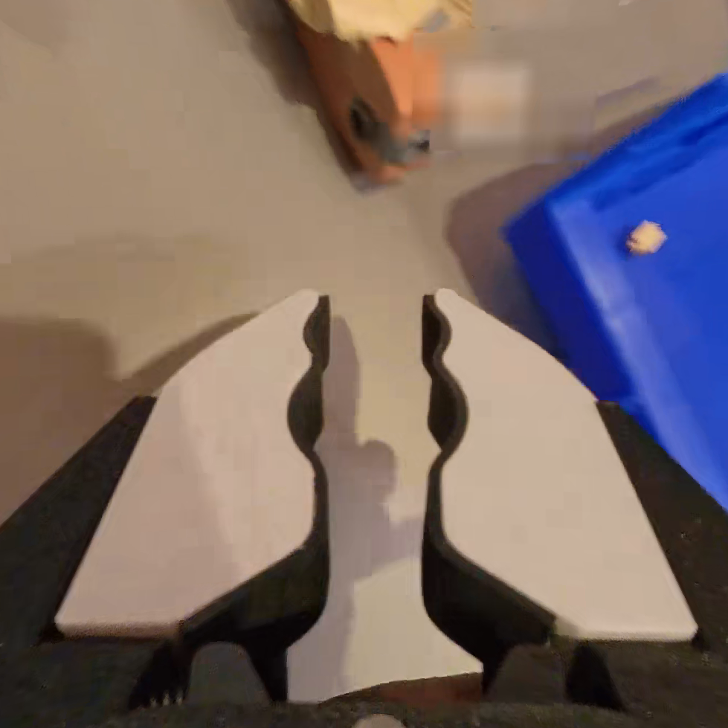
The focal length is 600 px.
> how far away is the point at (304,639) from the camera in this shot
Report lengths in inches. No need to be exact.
roughly 7in
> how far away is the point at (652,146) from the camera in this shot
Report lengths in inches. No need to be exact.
roughly 6in
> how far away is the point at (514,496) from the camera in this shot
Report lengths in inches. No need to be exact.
roughly 3in
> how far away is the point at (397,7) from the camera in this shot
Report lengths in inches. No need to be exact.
roughly 6in
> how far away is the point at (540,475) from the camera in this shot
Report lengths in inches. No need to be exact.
roughly 3in
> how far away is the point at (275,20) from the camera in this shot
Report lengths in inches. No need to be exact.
roughly 8in
